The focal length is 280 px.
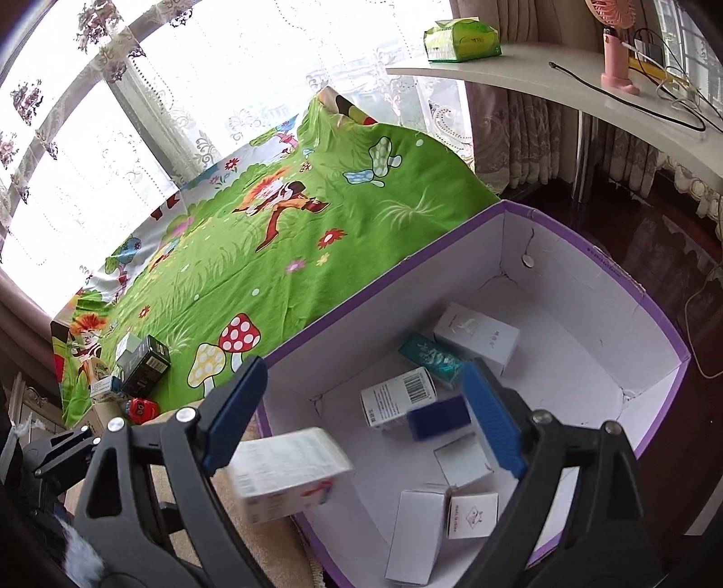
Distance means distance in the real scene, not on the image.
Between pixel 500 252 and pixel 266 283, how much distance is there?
276mm

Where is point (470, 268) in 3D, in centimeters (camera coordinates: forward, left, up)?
(28.9, -11.5, 1.4)

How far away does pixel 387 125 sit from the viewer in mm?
321

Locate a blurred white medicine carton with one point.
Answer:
(289, 471)

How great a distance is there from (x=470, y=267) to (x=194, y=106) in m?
0.75

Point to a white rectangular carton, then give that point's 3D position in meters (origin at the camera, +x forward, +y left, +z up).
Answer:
[476,334], at (0.257, -0.110, -0.053)

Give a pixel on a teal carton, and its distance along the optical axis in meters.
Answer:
(429, 357), 0.268 meters

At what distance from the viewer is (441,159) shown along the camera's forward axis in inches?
11.37

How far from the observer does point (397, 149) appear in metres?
0.33

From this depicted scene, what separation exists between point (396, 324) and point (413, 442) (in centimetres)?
12.5

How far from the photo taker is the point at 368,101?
64.4 centimetres

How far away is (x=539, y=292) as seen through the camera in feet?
0.91

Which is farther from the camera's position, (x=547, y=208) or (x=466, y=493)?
(x=547, y=208)

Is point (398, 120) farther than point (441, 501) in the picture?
Yes

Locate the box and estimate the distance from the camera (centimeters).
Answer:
(587, 253), 18.6 centimeters

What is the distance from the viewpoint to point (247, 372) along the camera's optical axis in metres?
0.10

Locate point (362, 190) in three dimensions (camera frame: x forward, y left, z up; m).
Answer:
(0.327, 0.004, 0.111)

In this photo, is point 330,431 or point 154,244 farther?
point 154,244

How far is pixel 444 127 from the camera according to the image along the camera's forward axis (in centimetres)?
83.4

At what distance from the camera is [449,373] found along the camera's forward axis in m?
0.25

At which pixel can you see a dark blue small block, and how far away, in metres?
(438,415), 0.221 metres

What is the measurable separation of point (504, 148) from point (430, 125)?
0.29 metres

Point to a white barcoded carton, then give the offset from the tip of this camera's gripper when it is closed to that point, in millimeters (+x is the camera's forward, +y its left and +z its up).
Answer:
[398, 398], offset (113, -29, -73)
